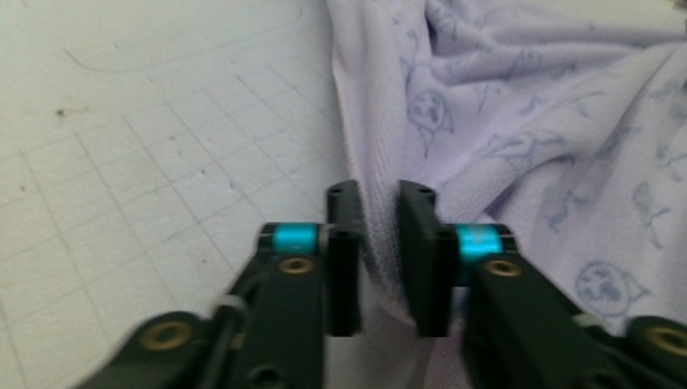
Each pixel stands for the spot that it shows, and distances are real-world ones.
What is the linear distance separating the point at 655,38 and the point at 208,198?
0.973ft

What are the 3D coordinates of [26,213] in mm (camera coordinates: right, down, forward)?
(-112, 7, 123)

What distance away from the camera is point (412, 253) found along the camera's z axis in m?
0.087

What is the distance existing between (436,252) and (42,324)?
0.114 meters

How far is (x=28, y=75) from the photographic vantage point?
0.168 meters

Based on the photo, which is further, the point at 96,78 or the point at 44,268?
the point at 96,78

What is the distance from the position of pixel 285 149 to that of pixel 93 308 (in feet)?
0.297

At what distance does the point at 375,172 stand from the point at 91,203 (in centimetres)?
10.5

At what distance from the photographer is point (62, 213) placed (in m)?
0.125

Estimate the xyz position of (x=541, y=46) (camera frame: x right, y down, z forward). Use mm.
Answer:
(123, -91, 215)

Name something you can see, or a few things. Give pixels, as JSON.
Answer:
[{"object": "cloth", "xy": [517, 122]}]

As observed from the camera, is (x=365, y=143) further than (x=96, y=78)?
No

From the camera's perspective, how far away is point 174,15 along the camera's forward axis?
21.9 centimetres

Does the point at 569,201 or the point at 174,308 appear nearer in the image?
the point at 174,308

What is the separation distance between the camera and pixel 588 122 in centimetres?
17.2

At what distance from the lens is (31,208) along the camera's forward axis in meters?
0.125

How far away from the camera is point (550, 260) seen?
131 millimetres

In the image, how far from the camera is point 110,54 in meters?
0.187
